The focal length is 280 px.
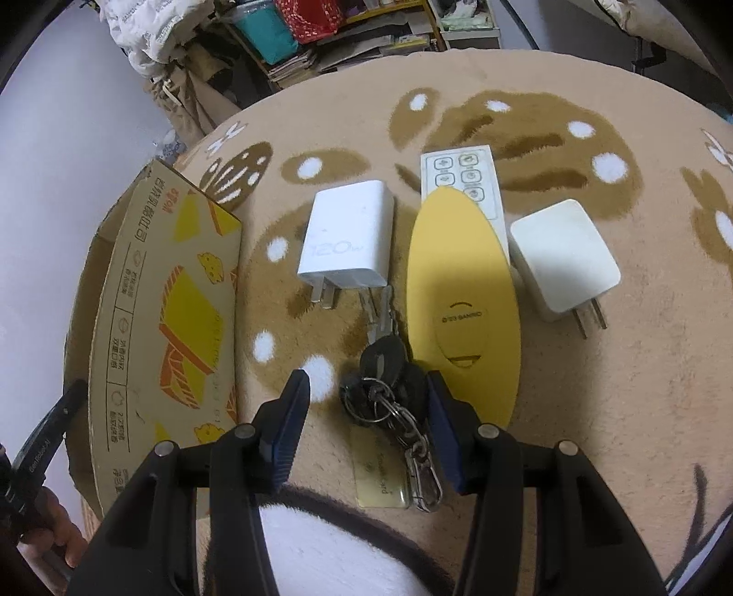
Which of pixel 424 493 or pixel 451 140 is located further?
pixel 451 140

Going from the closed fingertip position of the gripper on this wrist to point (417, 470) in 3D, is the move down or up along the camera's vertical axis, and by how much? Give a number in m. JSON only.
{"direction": "down", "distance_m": 0.039}

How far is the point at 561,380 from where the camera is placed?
104 millimetres

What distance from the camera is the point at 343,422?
0.468 feet

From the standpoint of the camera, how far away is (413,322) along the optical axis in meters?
0.134

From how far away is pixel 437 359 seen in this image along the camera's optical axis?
12.4cm

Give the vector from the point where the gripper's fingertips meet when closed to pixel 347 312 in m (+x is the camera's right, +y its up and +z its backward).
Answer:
(-0.011, 0.032, -0.038)

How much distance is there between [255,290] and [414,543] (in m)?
0.196

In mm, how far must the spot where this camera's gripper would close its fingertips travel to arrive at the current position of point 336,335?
43

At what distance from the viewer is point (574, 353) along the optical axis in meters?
0.105

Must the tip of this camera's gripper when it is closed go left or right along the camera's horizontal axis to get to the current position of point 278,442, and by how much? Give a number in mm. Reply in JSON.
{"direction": "left", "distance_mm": 27}

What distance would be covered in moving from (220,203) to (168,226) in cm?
13.7

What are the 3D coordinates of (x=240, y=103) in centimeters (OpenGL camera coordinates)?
(-53.6, 86.8, -90.5)

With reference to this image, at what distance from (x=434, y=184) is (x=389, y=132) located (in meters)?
0.090

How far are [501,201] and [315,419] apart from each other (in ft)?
0.525

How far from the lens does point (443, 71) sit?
8.67 inches

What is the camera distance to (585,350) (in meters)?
0.103

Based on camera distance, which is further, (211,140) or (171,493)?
(211,140)

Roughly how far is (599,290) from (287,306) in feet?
0.593

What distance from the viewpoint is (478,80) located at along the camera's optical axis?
193 millimetres

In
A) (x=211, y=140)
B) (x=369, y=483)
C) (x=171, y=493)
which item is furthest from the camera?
(x=211, y=140)

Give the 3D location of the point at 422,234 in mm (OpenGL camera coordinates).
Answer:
(30, 37, -143)

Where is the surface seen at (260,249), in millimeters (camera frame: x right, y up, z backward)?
(-84, 45, -214)

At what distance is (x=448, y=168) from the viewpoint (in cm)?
15.6

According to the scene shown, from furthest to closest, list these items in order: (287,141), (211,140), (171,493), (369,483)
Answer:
(211,140), (287,141), (369,483), (171,493)

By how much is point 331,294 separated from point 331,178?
105mm
